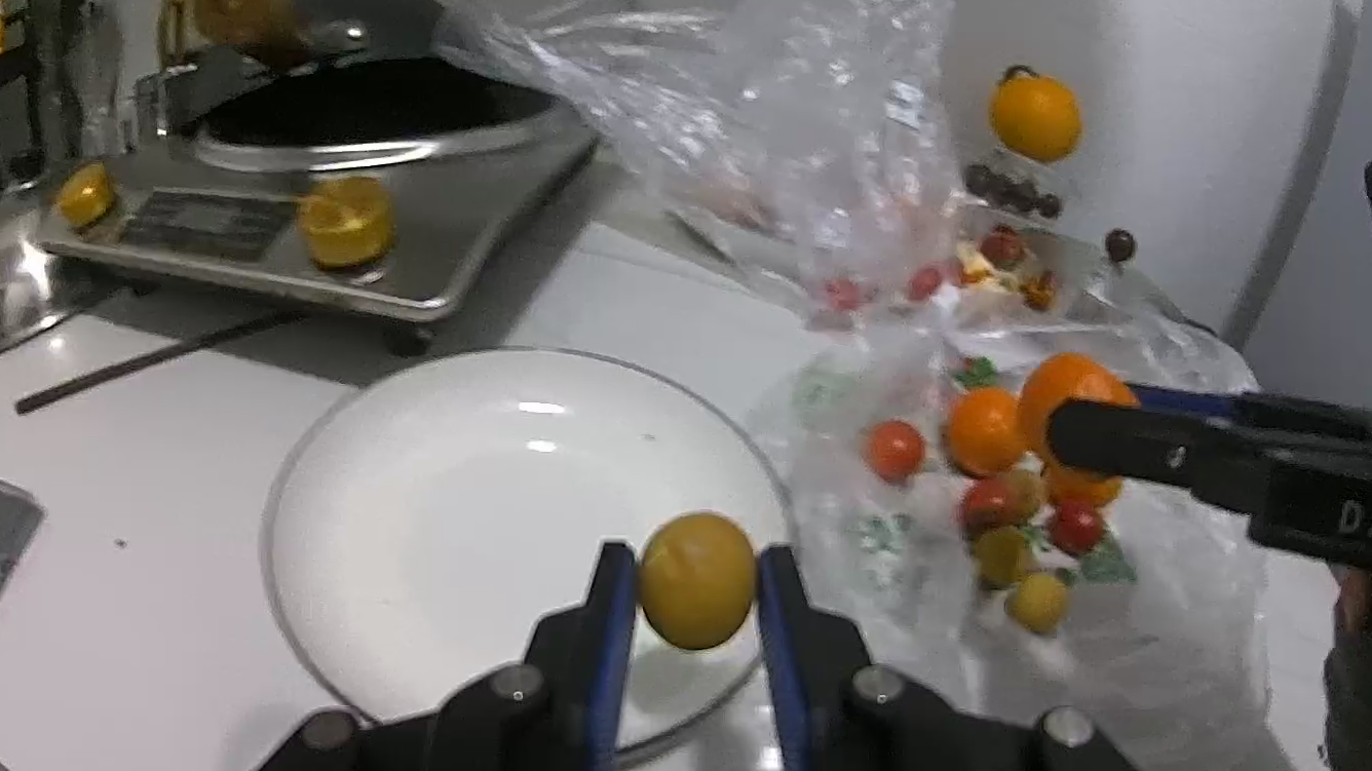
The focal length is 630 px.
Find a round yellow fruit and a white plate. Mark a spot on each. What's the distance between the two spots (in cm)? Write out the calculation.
Round yellow fruit: pixel (697, 571), depth: about 11.2 cm
White plate: pixel (452, 506), depth: about 22.0 cm
Offset in the image plane: about 9.0 cm
Depth offset = 22.0 - 11.2 = 10.8 cm
Straight-line distance = sqrt(offset in the image plane^2 + depth offset^2) = sqrt(9.0^2 + 10.8^2) = 14.1 cm
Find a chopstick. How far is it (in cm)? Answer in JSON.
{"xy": [161, 353], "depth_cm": 25.4}
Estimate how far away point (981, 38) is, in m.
0.553
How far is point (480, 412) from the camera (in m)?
0.253
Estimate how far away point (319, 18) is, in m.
0.327
